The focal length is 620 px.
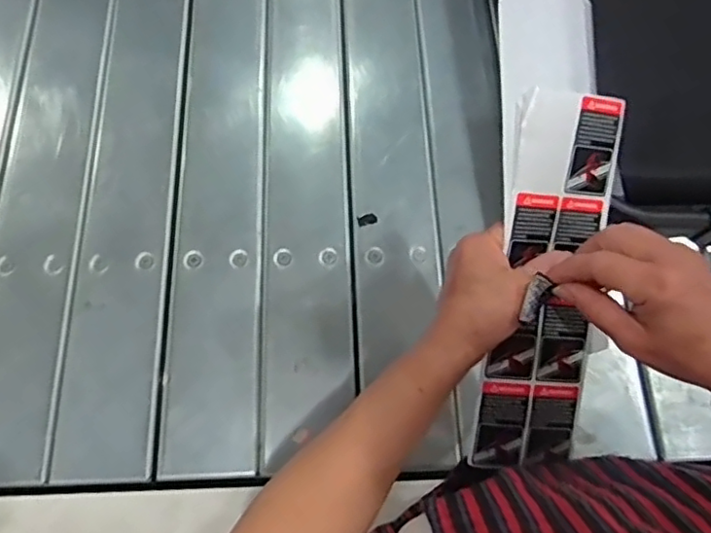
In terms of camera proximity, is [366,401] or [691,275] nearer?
[691,275]

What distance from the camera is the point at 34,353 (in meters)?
0.64

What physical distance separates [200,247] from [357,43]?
35.6cm

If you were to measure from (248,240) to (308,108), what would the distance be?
0.20 m

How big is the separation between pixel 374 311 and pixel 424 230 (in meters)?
0.12

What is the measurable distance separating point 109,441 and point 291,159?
368mm

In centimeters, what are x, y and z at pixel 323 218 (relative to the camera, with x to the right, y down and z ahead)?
(-3.7, -5.5, 70.8)

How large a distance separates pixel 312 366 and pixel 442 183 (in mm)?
269

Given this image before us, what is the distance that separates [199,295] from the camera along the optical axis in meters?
0.67

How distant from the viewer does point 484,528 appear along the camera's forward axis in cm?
27.8

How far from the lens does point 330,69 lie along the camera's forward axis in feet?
2.64

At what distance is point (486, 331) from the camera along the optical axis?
388 mm

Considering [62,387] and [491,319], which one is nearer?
[491,319]

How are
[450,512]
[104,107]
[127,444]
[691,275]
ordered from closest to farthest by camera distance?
[450,512] < [691,275] < [127,444] < [104,107]

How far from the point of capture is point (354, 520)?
36.4 centimetres

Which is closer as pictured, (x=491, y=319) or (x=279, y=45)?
(x=491, y=319)

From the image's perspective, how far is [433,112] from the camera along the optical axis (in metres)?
0.78

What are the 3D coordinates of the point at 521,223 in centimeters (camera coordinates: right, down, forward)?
(11.1, -2.9, 41.4)

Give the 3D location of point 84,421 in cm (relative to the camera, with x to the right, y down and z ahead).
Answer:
(-27.1, 15.5, 61.5)

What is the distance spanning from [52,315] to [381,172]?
39.8cm

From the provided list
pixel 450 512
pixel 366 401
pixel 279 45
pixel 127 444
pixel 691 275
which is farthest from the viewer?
pixel 279 45

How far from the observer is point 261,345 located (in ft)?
2.11

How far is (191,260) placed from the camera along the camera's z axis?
68.0cm
